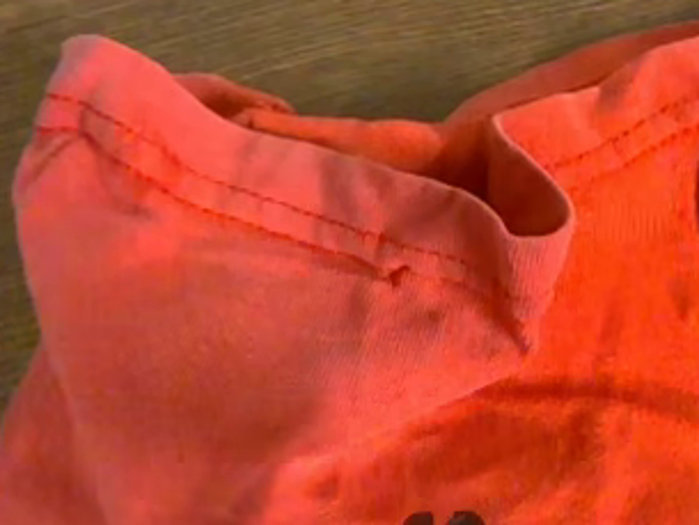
The camera is separated from point (x=569, y=276) by 15.4 centimeters.
The camera is separated from point (x=223, y=8) by 16.9 centimeters.
The camera is separated from point (x=587, y=267) by 15.4 centimeters.
The camera is separated from point (x=537, y=471) by 14.7 centimeters.
The camera is separated from point (x=95, y=76) by 15.1 centimeters.
The camera is separated from point (x=230, y=345) by 14.6 centimeters.
The range from the camera to point (x=679, y=484) is 14.5 centimeters.
